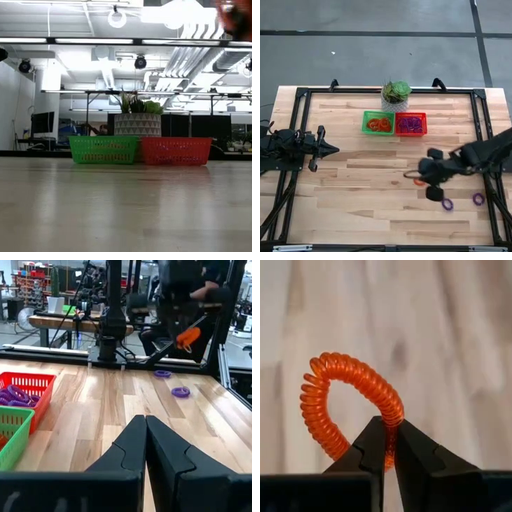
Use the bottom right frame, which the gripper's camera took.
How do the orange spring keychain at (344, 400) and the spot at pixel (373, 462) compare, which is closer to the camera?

spot at pixel (373, 462)

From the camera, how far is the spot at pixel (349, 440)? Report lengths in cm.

28.4

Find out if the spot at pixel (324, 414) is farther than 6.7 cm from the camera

yep

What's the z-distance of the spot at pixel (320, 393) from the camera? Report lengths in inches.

3.8

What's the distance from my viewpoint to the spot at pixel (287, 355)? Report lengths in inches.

12.4

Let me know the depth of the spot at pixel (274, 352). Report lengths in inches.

12.5

